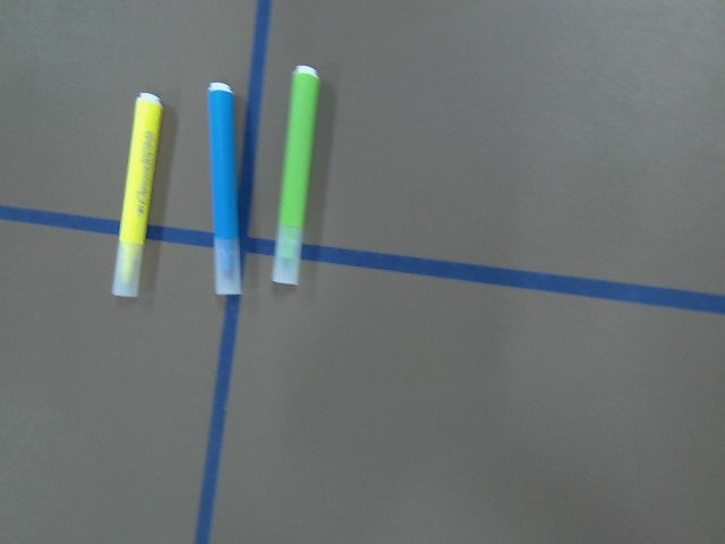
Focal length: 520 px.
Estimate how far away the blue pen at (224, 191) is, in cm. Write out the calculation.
Actual size ≈ 13.4 cm
Opposite edges: (220, 82), (229, 294)
Size in the image = sqrt((229 - 220)^2 + (294 - 82)^2) = 212 px
Depth = focal length * actual size / size in the image = 520 * 13.4 / 212 = 32.9 cm
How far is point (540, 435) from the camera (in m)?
0.29
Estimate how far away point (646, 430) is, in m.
0.28
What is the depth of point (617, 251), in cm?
29.0
